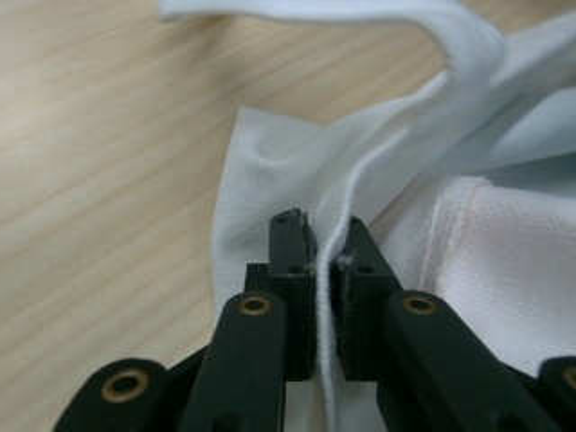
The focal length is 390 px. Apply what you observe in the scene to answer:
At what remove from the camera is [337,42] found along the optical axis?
7.72 inches

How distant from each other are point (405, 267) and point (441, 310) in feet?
0.17

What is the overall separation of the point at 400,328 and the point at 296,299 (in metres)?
0.02

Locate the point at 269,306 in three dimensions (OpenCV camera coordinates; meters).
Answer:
(-0.003, 0.017, 0.072)

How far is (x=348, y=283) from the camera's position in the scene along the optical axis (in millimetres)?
80

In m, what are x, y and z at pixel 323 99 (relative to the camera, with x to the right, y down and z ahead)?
(0.016, -0.053, 0.179)

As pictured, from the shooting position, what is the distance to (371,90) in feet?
0.61

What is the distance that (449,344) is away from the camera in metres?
0.06

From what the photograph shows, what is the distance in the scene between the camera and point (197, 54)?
183mm

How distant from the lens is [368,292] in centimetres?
7.8

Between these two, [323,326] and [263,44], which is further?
[263,44]

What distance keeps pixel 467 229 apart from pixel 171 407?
0.09 meters

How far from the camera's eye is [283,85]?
18.0cm

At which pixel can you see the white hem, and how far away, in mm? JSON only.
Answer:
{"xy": [324, 265], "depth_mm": 87}

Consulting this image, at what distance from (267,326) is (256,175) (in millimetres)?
81

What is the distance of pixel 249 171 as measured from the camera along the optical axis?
5.58 inches

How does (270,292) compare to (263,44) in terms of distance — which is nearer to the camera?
(270,292)

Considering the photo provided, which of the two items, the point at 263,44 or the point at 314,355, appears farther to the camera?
the point at 263,44
